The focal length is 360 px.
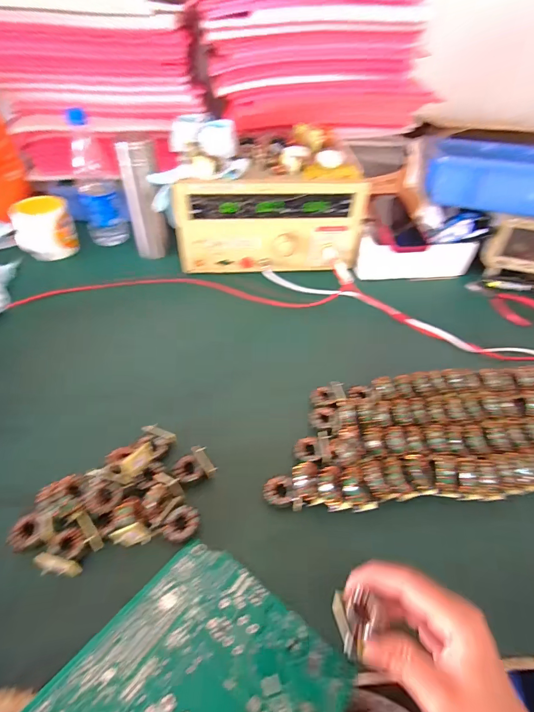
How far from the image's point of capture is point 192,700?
259 mm

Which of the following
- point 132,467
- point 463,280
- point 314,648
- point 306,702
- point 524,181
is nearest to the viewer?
point 306,702

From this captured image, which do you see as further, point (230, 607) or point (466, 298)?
point (466, 298)

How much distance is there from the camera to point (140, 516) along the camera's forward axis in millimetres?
345

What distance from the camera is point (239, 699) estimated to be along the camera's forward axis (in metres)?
0.27

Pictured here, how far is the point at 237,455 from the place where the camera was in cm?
78.7

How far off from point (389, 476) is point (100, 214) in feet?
2.19

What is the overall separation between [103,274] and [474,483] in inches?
27.38

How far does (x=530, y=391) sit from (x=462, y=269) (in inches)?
12.16

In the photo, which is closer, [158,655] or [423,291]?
[158,655]

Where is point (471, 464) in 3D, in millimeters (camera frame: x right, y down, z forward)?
(220, 117, 388)

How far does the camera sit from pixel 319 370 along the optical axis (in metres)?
0.81

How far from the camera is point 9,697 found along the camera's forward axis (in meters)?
0.27

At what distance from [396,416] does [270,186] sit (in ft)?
1.32

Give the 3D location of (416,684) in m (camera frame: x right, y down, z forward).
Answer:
(0.100, 0.219, 0.240)

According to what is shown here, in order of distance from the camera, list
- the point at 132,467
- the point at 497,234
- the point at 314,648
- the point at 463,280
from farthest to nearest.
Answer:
the point at 463,280, the point at 497,234, the point at 132,467, the point at 314,648

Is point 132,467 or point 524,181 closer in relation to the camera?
point 132,467

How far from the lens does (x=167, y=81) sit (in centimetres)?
71.9

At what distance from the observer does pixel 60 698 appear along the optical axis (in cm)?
24.6

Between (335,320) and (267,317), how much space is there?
0.488ft

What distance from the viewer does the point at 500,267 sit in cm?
65.9

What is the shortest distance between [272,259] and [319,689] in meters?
0.57

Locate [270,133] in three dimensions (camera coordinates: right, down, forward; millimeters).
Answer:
(6, -409, 661)
